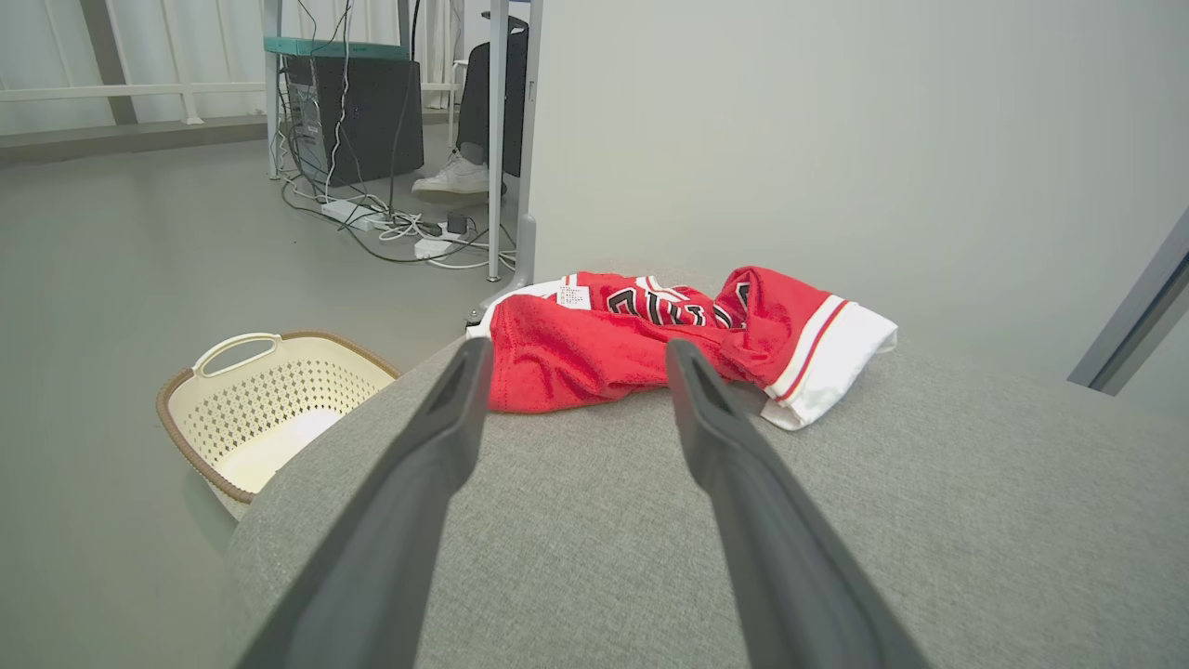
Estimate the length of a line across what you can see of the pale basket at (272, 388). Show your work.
Physical size ≈ 26.2 cm
Endpoints: (189, 463), (332, 334)
Apparent size = √((332 − 189)² + (463 − 334)²) = 193 px
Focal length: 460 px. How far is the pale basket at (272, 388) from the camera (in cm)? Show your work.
Depth = focal length × physical size / apparent size = 460 × 26.2 / 193 = 62.4 cm
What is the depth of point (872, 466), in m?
0.270
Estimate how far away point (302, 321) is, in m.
1.054
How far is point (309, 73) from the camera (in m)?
1.592
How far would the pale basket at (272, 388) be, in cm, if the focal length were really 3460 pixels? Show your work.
Depth = focal length × physical size / apparent size = 3460 × 26.2 / 193 = 469.7 cm
